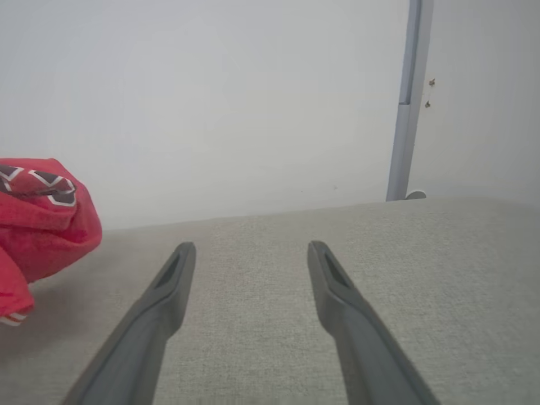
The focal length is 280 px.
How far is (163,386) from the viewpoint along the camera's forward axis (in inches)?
7.27

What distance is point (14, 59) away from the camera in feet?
1.315

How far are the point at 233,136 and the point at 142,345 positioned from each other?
452mm

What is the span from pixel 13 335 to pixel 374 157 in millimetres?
560

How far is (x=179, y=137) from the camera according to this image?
0.480 m

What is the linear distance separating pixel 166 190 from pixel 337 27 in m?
0.402

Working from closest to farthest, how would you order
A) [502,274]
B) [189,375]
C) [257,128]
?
[189,375] < [502,274] < [257,128]

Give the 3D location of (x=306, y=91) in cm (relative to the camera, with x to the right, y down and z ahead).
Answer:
(5.9, -18.3, 46.5)

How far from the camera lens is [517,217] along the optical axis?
1.124 feet

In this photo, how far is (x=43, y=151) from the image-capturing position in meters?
0.469

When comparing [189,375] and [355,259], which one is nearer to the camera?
[189,375]

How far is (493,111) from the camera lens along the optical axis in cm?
55.0

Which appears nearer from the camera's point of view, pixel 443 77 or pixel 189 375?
pixel 189 375

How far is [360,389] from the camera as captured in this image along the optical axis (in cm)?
6.4

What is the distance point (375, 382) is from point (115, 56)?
52.0cm

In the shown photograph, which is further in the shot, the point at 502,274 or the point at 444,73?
the point at 444,73

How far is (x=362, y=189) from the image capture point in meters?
0.553

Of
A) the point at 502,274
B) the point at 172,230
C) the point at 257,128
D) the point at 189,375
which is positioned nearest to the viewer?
the point at 189,375

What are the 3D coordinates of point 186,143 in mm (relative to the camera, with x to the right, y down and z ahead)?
(-150, -106, 485)

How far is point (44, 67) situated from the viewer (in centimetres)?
41.1

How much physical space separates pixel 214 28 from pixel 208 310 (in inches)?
15.76

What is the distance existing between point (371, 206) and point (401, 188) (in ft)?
0.905

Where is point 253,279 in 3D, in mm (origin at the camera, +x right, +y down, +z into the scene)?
(-16, 74, 266)
